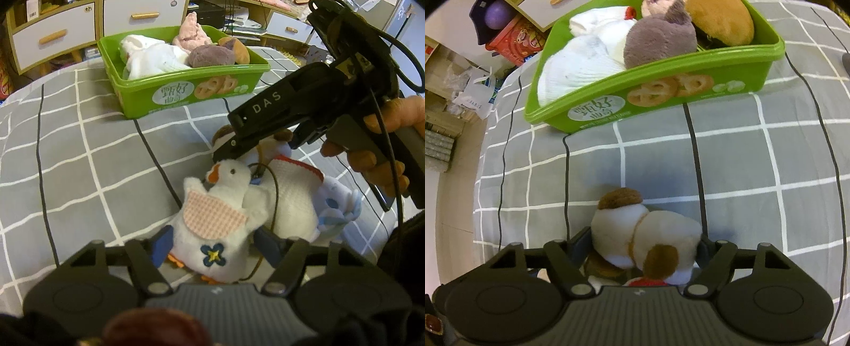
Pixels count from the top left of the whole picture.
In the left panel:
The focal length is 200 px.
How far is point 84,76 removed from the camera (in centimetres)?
26.0

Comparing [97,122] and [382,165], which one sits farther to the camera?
[97,122]

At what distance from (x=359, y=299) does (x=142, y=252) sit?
9.0 cm

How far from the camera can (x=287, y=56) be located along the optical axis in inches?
50.03

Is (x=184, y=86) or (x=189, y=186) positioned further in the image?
(x=184, y=86)

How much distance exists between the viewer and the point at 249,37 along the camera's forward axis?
91.0cm

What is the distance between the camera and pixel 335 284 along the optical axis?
0.179ft

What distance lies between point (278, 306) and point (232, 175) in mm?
112

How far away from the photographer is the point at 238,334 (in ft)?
0.131

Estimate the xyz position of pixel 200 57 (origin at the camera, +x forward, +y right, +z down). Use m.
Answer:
(0.239, -0.022, -0.178)

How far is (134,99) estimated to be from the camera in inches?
8.11

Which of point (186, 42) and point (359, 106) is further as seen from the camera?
point (186, 42)

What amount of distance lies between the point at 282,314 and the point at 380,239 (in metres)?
0.330

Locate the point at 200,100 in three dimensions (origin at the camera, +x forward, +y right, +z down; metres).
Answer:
(0.280, -0.025, -0.124)

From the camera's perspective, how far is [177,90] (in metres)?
0.237

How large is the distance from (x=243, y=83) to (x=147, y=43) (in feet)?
0.600

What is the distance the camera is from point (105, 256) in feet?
0.247
